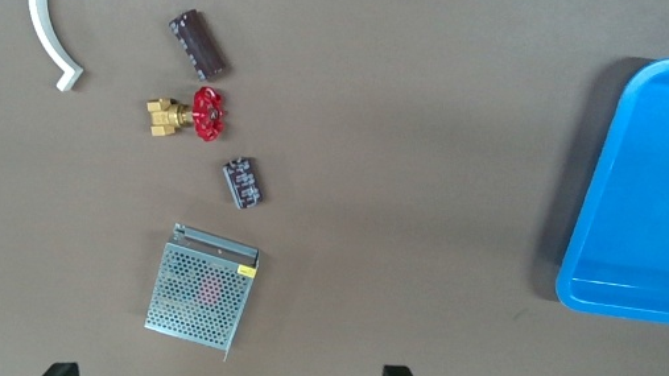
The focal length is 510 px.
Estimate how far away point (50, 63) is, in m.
0.52
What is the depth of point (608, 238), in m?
0.55
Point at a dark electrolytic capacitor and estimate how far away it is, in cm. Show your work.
Location: (189, 28)
Opposite edges: (182, 15), (214, 76)
Span in pixels = sqrt((214 - 182)**2 + (76 - 15)**2) = 69 px
Physical span ~ 6.2 cm
Distance = focal length * physical span / span in pixels = 510 * 6.2 / 69 = 45.8 cm
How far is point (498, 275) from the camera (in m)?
0.57
